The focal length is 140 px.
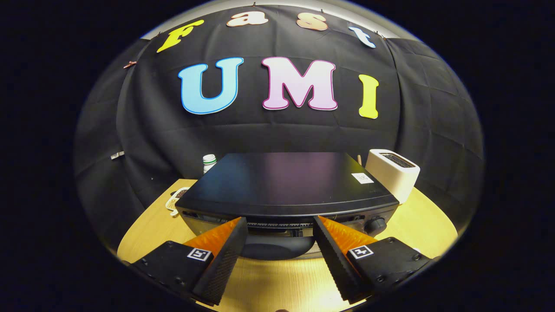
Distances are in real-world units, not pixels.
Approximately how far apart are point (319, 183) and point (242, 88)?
1.944 ft

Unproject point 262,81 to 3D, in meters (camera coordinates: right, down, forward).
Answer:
(-0.083, -0.423, 0.550)

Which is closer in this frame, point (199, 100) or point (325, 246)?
point (325, 246)

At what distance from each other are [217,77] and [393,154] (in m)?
0.851

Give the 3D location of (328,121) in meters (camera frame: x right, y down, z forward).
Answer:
(0.237, -0.233, 0.659)

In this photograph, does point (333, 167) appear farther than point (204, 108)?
No

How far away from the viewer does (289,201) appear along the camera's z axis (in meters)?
0.170

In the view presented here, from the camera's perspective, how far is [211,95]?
1.779ft

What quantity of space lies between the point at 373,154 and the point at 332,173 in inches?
13.41

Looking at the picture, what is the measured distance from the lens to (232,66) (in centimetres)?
49.5

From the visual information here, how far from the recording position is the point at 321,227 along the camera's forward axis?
0.115m

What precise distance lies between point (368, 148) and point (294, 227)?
816mm

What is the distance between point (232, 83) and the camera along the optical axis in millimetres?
535

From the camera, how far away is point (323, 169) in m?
0.250

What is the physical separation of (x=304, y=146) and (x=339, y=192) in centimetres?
53.5

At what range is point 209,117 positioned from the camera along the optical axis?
22.93 inches

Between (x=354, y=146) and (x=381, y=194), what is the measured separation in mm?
647

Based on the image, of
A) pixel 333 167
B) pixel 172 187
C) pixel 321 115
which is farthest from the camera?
pixel 321 115

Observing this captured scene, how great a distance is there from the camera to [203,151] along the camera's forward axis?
63.9cm

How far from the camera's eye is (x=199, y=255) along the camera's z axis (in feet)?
0.190

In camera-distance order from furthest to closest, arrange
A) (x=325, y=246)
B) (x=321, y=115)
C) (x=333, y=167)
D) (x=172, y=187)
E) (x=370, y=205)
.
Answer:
(x=321, y=115), (x=172, y=187), (x=333, y=167), (x=370, y=205), (x=325, y=246)

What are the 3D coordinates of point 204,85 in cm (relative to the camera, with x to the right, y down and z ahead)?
(-36.6, -41.8, 51.2)

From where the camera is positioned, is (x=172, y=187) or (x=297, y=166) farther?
(x=172, y=187)
